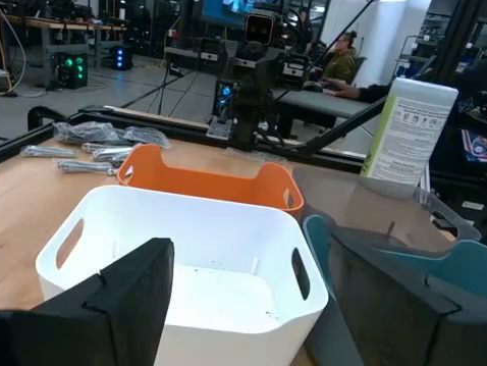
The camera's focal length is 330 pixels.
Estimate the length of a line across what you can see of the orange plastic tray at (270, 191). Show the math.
Physical size ~ 21.0 cm
Opposite edges: (125, 160), (299, 193)
Size in pixels = sqrt((299 - 125)**2 + (193 - 160)**2) = 177 px
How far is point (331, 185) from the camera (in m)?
0.467
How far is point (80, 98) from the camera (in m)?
3.521
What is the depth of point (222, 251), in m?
0.345
